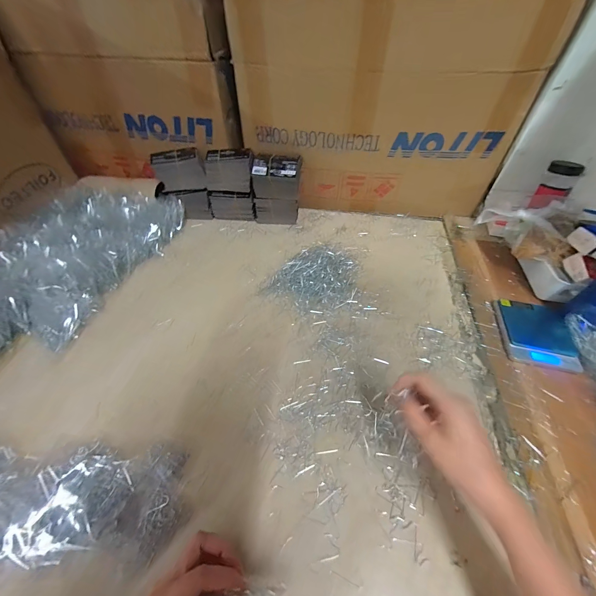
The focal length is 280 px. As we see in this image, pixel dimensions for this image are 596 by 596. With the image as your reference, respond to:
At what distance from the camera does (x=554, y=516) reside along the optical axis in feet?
1.054

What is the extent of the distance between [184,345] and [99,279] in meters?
0.229

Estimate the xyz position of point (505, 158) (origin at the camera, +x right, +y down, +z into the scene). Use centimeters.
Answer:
(45.5, -30.6, 60.4)

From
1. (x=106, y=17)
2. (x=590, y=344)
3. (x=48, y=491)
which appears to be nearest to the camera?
(x=48, y=491)

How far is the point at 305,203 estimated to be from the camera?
0.728 metres

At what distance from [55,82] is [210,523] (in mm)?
866

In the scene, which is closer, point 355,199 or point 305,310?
point 305,310

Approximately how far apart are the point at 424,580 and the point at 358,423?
160mm

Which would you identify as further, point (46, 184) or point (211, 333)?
point (46, 184)

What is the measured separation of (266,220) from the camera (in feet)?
2.217

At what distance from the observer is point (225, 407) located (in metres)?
0.395

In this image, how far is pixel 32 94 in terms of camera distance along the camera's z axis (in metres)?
0.604

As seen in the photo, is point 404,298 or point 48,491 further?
point 404,298

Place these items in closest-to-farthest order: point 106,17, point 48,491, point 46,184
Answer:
point 48,491
point 106,17
point 46,184

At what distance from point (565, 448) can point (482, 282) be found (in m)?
0.302

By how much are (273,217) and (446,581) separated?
0.659 m

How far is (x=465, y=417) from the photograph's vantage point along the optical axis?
259mm

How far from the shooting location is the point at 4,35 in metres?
0.524

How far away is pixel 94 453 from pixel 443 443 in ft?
1.325

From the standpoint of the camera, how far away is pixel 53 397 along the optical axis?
41.4 centimetres

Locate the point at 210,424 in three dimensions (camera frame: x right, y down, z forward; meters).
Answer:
(-0.121, 0.175, 0.382)

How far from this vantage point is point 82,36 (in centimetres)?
51.9

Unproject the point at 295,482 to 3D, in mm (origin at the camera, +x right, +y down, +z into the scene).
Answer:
(-3, 227, 338)
